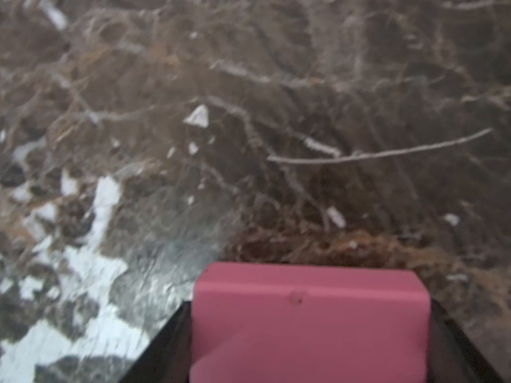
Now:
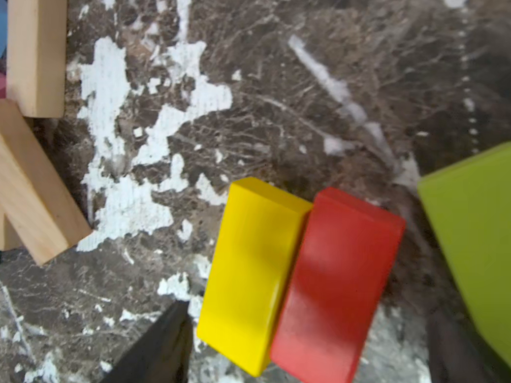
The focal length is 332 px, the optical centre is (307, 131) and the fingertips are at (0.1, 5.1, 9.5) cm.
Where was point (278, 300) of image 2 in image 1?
out of view
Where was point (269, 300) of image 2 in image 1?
out of view
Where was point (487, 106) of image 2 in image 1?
out of view
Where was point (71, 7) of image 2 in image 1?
out of view
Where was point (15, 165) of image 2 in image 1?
out of view
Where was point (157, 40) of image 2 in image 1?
[50, 229]
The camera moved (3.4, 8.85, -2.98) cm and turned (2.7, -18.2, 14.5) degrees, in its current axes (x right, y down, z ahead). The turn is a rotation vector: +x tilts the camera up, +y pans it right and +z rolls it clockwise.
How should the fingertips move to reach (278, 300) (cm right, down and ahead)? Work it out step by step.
Same point in image 1: out of view, so can't triangulate
Estimated depth ≈ 11.7 cm
Right of the camera ≈ -1.0 cm
Down from the camera ≈ 5.6 cm
From the fingertips = (right, down, depth) - fingertips = (-1.0, 5.6, 11.7) - (0.1, 5.1, 9.5) = (-1.1, 0.5, 2.2) cm
Would the fingertips close on that exact spot? no
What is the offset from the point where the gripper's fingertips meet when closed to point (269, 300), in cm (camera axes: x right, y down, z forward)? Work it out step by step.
Same point in image 1: out of view, so can't triangulate
Estimated depth ≈ 11.7 cm
Right of the camera ≈ -1.3 cm
Down from the camera ≈ 5.5 cm
From the fingertips = (right, down, depth) - fingertips = (-1.3, 5.5, 11.7) - (0.1, 5.1, 9.5) = (-1.4, 0.4, 2.2) cm
Would the fingertips close on that exact spot? no
